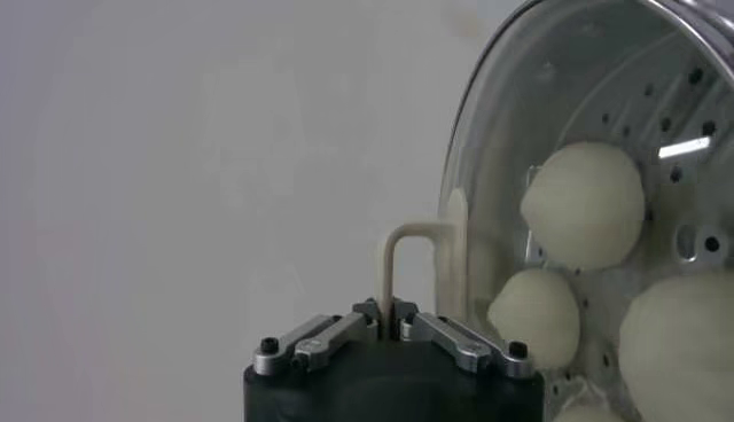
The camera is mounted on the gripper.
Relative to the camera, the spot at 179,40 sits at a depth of 54.8 centimeters.
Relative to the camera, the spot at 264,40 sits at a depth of 55.0 centimeters.
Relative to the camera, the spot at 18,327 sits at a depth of 51.6 centimeters.
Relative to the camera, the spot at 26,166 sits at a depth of 53.3 centimeters.
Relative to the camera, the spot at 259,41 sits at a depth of 55.0 centimeters.
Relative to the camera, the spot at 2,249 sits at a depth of 52.5 centimeters.
